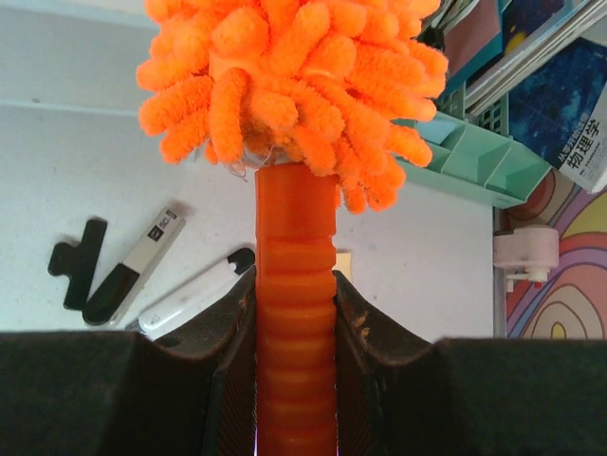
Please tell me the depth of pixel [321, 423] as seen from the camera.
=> Around 106 mm
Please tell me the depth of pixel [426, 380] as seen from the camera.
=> Around 42 mm
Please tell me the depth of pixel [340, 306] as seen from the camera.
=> Around 105 mm
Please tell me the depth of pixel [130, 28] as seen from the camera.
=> Around 360 mm
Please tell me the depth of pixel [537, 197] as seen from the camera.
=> Around 629 mm
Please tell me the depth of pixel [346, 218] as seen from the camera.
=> Around 533 mm
